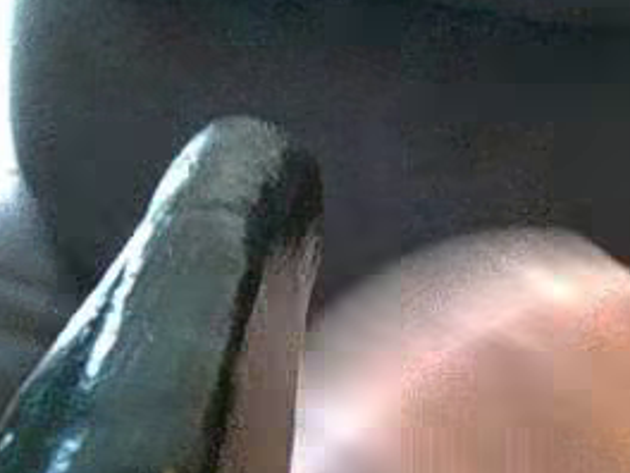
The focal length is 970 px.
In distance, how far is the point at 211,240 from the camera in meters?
0.071

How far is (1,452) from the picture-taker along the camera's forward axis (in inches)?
2.39

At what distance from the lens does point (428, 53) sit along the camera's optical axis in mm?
449

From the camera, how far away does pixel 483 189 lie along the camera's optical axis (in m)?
0.440

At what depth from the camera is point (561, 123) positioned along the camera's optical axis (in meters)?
0.423

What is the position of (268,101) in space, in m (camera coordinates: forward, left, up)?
(0.484, 0.023, 0.069)

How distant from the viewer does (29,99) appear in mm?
566

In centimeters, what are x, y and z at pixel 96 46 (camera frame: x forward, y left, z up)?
(53.2, 11.9, 10.5)

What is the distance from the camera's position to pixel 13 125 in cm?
58.3

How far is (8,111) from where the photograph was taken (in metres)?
0.587

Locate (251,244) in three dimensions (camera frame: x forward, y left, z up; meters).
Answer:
(0.071, 0.004, 0.000)

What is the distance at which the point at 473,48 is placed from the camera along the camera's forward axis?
0.438 meters
